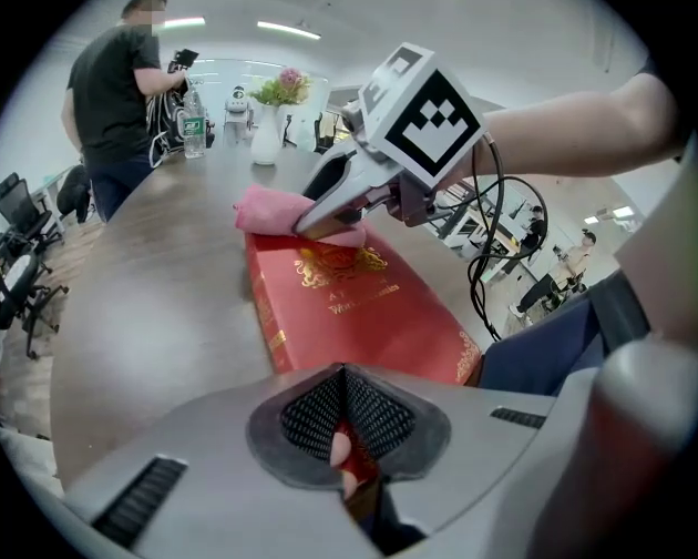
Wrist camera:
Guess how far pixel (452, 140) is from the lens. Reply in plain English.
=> I'd estimate 7.9 cm.
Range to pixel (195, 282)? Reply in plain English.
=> Close to 15.0 cm.
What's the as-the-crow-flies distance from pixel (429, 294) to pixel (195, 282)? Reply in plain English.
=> They're about 27.2 cm apart.
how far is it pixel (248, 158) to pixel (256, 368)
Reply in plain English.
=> They're about 75.0 cm apart.
